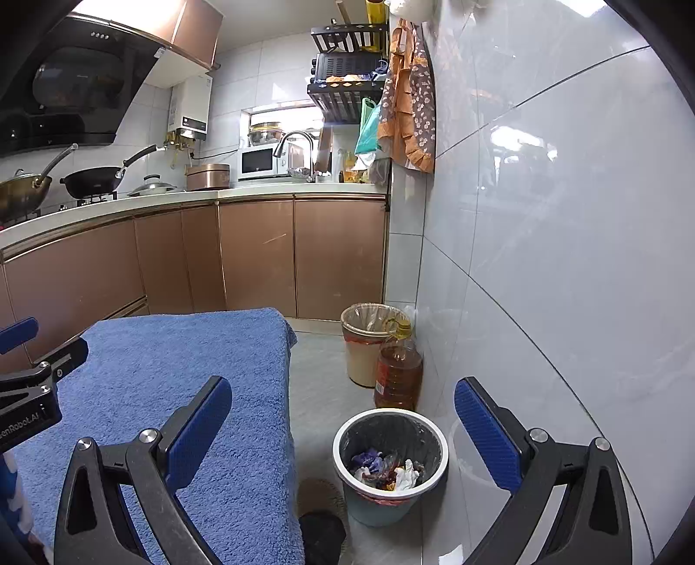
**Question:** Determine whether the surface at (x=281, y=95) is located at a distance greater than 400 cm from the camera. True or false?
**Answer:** false

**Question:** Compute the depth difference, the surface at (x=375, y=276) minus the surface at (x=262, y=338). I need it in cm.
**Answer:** 80.1 cm

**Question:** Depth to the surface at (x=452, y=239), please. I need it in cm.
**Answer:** 61.7 cm

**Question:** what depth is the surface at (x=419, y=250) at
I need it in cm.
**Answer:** 105.8 cm

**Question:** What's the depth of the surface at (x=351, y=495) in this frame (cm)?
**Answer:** 47.5 cm

